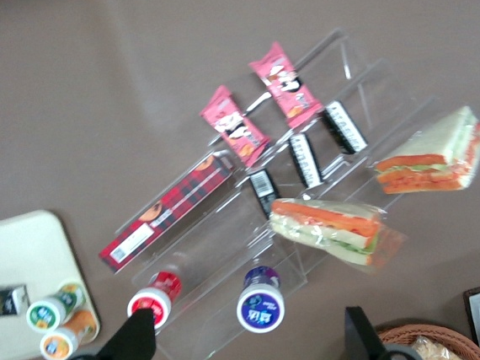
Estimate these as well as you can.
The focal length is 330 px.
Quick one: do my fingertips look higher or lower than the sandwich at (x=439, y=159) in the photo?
lower
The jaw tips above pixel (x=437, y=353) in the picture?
yes
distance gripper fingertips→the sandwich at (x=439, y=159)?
0.269 metres
